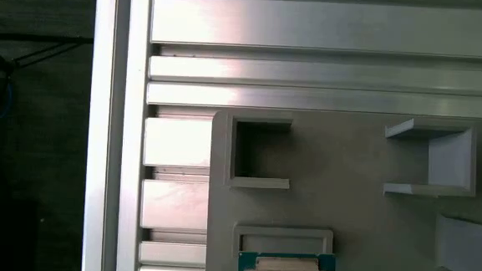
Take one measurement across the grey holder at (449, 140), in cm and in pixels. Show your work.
Actual size ≈ 3.8 cm
Opposite edges: (429, 195), (431, 119)
Size in pixels = √((431 − 429)² + (195 − 119)²) = 76 px
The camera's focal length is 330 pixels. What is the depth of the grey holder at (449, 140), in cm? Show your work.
Depth = focal length × actual size ÷ size in pixels = 330 × 3.8 ÷ 76 = 16.5 cm
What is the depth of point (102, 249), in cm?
21.2
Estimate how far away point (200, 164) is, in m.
0.213
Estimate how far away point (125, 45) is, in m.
0.216
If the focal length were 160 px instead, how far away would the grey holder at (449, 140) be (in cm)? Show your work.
Depth = focal length × actual size ÷ size in pixels = 160 × 3.8 ÷ 76 = 8.0 cm
